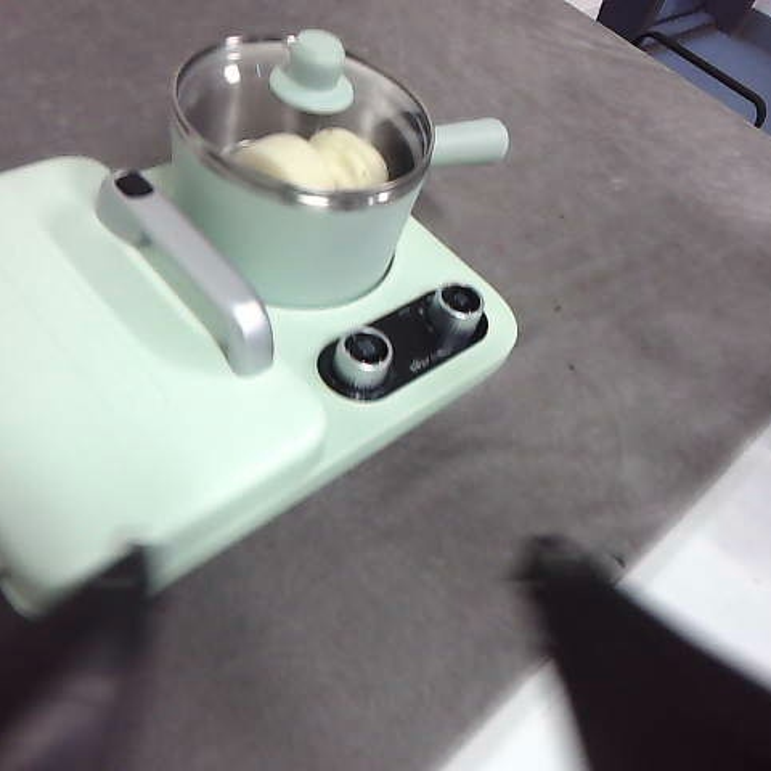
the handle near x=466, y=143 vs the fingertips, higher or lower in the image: higher
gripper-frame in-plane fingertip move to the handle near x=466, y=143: 8.3 centimeters right and 5.1 centimeters up
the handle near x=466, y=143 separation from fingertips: 43.9 centimeters
